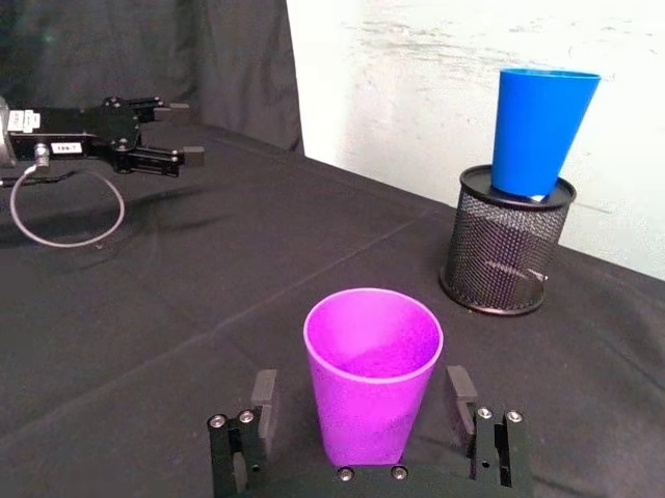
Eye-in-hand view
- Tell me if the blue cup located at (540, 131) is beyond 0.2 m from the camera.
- yes
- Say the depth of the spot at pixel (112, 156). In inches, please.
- 14 in
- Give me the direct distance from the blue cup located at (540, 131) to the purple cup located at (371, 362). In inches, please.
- 7 in
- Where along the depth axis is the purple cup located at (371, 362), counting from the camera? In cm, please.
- 23 cm
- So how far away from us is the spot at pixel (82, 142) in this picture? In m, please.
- 0.35 m
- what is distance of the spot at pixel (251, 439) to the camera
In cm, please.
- 13 cm
